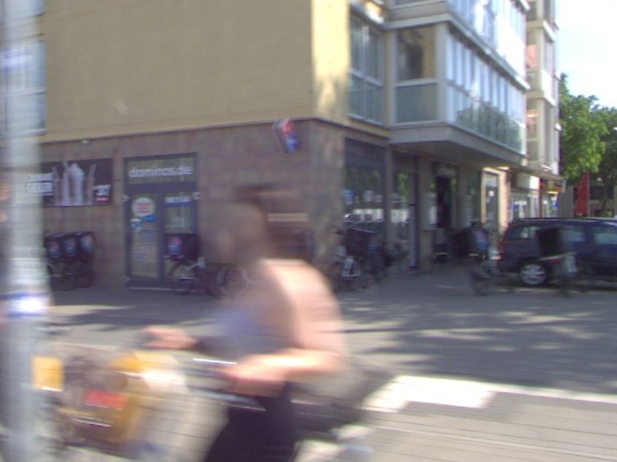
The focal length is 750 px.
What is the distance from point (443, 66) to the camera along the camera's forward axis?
17866 millimetres

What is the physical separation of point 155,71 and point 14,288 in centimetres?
1358

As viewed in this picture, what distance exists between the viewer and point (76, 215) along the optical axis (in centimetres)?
1667

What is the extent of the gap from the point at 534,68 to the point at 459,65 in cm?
1564

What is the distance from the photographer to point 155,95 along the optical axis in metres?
15.6

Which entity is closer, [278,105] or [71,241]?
[278,105]

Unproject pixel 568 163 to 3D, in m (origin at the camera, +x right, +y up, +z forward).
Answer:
(17.76, 4.50, 54.93)

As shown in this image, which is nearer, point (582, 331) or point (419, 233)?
point (582, 331)

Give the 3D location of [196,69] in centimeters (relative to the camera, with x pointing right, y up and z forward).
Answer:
(-231, 321, 1519)

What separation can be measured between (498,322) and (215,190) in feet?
21.4

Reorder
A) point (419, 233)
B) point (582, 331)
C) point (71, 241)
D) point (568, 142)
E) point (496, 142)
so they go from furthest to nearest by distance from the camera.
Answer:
1. point (568, 142)
2. point (496, 142)
3. point (419, 233)
4. point (71, 241)
5. point (582, 331)

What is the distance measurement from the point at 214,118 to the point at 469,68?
825 cm

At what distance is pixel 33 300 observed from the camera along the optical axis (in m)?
2.65

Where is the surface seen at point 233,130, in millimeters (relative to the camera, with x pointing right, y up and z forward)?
(-1528, 1942, 14941)

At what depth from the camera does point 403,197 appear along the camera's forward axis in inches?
789

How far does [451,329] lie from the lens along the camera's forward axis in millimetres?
10308

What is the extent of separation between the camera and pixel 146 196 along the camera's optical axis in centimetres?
1602

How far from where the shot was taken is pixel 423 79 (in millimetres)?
20766

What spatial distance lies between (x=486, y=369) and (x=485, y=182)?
2172 centimetres

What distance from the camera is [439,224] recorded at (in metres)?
24.9

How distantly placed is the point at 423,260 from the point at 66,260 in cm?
997

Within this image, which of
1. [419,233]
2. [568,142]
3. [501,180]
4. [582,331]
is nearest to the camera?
[582,331]

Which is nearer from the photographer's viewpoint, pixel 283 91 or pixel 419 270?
pixel 283 91
